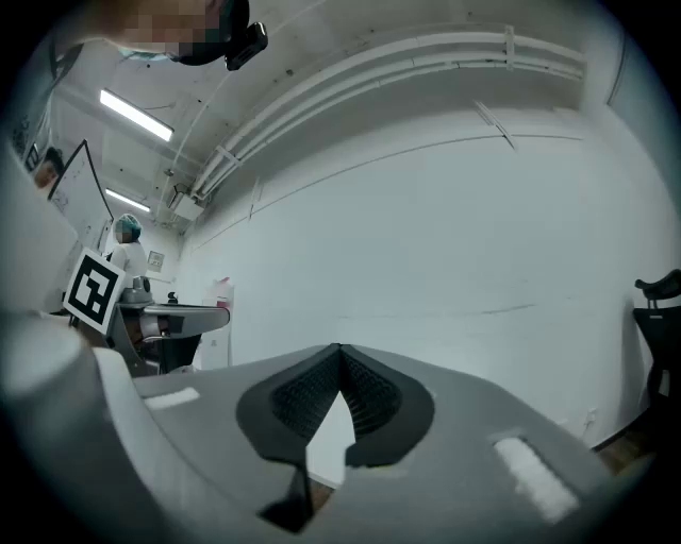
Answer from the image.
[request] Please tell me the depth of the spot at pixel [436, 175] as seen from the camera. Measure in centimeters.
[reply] 78.8 centimeters
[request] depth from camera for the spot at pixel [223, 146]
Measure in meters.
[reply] 1.305 meters
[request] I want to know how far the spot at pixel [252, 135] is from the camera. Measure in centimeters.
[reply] 128.7 centimeters
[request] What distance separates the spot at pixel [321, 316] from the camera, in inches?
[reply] 35.9 inches
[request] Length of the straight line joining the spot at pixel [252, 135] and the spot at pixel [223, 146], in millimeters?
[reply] 382 millimeters
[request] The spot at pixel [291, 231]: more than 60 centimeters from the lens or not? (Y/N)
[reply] Y
